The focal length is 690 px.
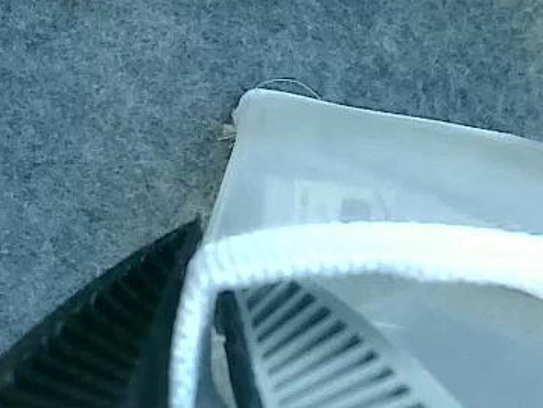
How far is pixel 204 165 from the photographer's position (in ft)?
0.924

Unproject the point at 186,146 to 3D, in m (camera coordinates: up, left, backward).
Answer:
(0.023, 0.035, -0.281)

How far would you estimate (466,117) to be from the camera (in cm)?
28.9

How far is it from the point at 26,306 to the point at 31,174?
0.054 metres

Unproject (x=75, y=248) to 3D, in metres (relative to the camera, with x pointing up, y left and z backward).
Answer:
(-0.019, 0.081, -0.281)

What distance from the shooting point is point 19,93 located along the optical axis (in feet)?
0.897

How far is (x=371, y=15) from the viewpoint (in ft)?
0.928

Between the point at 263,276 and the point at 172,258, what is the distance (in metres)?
0.024

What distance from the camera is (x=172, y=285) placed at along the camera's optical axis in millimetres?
116

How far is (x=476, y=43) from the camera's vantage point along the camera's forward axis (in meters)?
0.288

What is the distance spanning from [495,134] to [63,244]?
0.184 m

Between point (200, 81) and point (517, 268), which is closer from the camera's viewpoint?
point (517, 268)

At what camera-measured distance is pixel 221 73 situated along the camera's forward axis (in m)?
0.280

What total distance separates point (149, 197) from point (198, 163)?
0.96 inches

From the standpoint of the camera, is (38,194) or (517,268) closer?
(517,268)

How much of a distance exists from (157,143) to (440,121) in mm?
118

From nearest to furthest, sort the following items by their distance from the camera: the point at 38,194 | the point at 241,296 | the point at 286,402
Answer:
the point at 286,402 → the point at 241,296 → the point at 38,194

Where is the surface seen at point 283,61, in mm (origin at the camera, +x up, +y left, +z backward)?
(59, -5, -281)

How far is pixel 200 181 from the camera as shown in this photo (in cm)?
28.2

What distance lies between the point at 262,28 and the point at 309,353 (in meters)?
0.206

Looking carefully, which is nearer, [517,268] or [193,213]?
[517,268]

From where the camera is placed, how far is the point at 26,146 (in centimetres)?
27.6

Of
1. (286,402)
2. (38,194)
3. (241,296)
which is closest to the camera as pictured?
(286,402)
